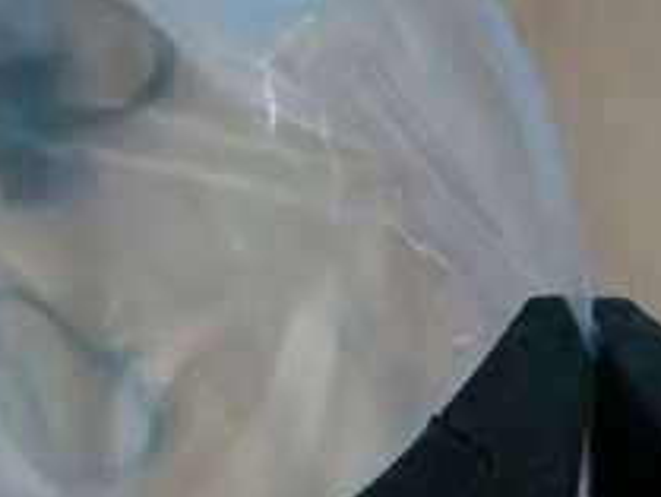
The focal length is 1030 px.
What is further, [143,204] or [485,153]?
[143,204]

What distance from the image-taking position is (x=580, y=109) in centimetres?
31.6

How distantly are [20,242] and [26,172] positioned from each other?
0.076 ft

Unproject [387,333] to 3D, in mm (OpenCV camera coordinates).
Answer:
(19, 27, 328)

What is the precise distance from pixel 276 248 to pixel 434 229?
0.052m

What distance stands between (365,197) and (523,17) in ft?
0.253

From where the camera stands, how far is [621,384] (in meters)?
0.082

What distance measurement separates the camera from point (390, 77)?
32.6 cm

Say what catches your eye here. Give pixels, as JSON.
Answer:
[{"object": "clear plastic bag", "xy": [39, 68]}]

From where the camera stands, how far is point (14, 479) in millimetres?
354

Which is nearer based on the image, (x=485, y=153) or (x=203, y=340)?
(x=485, y=153)

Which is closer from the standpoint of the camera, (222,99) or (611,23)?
(611,23)

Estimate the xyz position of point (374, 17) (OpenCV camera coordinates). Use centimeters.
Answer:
(1.5, -7.4, 32.7)

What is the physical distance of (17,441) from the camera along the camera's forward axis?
355 mm

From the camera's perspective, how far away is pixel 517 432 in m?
0.073

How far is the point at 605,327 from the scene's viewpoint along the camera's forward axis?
0.093 metres

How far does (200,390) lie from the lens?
343mm

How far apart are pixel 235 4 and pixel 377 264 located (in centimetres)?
9.6
